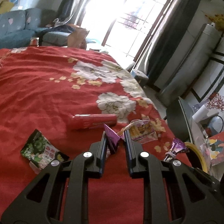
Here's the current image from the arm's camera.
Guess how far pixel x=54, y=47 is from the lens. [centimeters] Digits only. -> 41.6
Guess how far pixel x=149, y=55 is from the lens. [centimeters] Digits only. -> 153.3
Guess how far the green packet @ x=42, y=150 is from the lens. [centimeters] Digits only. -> 12.3
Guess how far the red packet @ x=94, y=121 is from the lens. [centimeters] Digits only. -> 18.6
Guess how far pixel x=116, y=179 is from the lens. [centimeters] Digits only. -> 14.9
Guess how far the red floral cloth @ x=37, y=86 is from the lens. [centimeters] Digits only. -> 20.3
